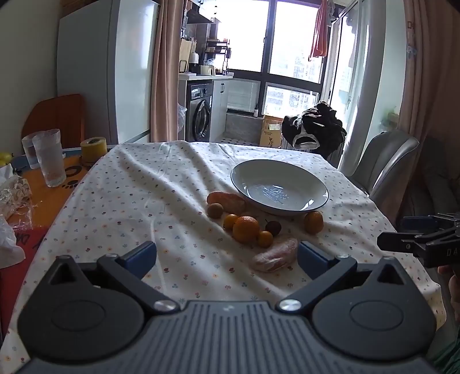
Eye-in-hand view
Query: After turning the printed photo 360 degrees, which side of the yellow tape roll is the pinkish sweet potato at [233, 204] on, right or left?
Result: right
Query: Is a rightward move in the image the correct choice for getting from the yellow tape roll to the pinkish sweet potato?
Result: yes
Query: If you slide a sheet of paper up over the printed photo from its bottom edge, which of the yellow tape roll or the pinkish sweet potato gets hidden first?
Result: the pinkish sweet potato
